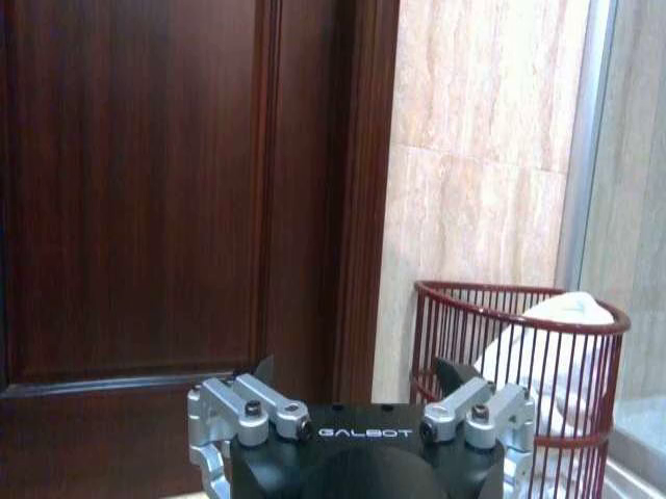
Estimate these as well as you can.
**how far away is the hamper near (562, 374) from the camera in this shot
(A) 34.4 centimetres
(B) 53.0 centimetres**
B

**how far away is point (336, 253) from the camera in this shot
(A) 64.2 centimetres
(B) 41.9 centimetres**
A

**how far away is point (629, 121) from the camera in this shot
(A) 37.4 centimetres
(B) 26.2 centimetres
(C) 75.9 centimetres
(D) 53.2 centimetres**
C

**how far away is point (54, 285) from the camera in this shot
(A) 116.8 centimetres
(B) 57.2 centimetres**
B

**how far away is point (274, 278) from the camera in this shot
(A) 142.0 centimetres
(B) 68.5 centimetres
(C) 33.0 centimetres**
B

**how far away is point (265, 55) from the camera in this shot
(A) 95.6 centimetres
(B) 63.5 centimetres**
B

